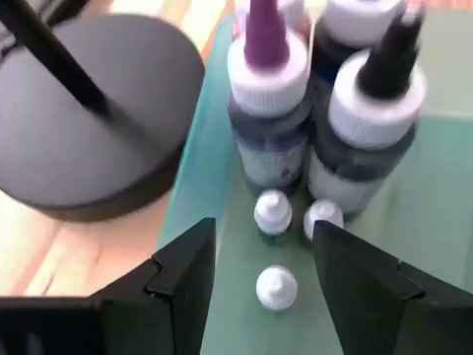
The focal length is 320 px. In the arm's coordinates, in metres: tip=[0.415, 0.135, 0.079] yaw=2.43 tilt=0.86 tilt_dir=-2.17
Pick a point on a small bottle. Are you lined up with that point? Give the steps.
Small bottle: pixel (365, 119)
Where the gripper would land, going straight down: (275, 260)
Offset right in the picture ≈ 0.031 m
Offset up in the picture ≈ 0.027 m
Picture right, in the arm's axes = (cos(yaw), sin(yaw)) = (cos(2.43), sin(2.43)) = (-0.757, 0.653)
Picture up, in the arm's axes = (-sin(yaw), cos(yaw)) = (-0.653, -0.757)
Move = offset right × picture right + offset up × picture up = 0.031 × (-0.757, 0.653) + 0.027 × (-0.653, -0.757) = (-0.041, 0.000) m
Goal = tip + move = (0.415, 0.135) + (-0.041, 0.000) = (0.374, 0.135) m
Distance to move = √((-0.041)² + 0.000²) = 0.041 m
Lined up (within 0.02 m)? 0.041 ≥ 0.02, so no
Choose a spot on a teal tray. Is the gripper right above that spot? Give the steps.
Teal tray: pixel (457, 216)
Where the gripper would land, going straight down: (275, 260)
Offset right in the picture ≈ 0.098 m
Offset up in the picture ≈ 0.030 m
Picture right, in the arm's axes = (cos(yaw), sin(yaw)) = (cos(2.43), sin(2.43)) = (-0.757, 0.653)
Picture up, in the arm's axes = (-sin(yaw), cos(yaw)) = (-0.653, -0.757)
Move = offset right × picture right + offset up × picture up = 0.098 × (-0.757, 0.653) + 0.030 × (-0.653, -0.757) = (-0.094, 0.041) m
Goal = tip + move = (0.415, 0.135) + (-0.094, 0.041) = (0.321, 0.176) m
Distance to move = √((-0.094)² + 0.041²) = 0.103 m
Lined up (within 0.02 m)? 0.103 ≥ 0.02, so no
